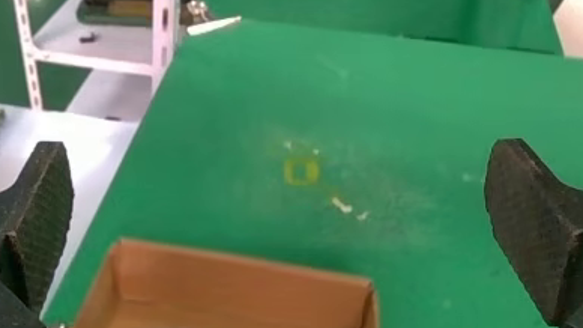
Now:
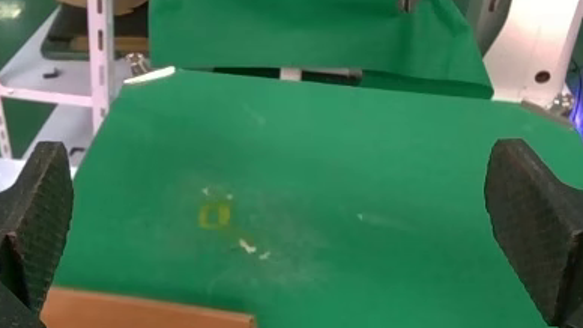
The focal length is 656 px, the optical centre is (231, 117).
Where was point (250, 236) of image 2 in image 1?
[344, 195]
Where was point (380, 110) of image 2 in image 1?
[470, 66]
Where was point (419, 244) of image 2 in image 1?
hidden
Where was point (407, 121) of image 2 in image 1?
[502, 78]
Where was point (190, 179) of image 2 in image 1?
[269, 132]
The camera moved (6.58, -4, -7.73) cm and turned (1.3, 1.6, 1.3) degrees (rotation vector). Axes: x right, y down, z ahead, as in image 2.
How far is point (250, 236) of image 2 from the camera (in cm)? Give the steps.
Match in image 1: (344, 195)
Lens distortion: small
Corrected for the turn = (344, 195) rotated by (-1.3, -1.6, -1.3) degrees = (327, 207)
Disparity in x = 327 - 250 = 77 px
Pixels from centre = 327 - 231 = 96 px
Depth = (focal length * move right - pixels from centre * move ahead) / disparity = (656 * 6.58 - 96 * (-7.73)) / 77 = (4316.48 - (-742.08)) / 77 = 5058.56 / 77 = 65.7 cm
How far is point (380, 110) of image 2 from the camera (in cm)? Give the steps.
Match in image 1: (470, 66)
Lens distortion: small
Corrected for the turn = (470, 66) rotated by (-1.3, -1.6, -1.3) degrees = (448, 76)
Disparity in x = 448 - 380 = 68 px
Pixels from centre = 448 - 231 = 217 px
Depth = (focal length * move right - pixels from centre * move ahead) / disparity = (656 * 6.58 - 217 * (-7.73)) / 68 = (4316.48 - (-1677.41)) / 68 = 5993.89 / 68 = 88.1 cm
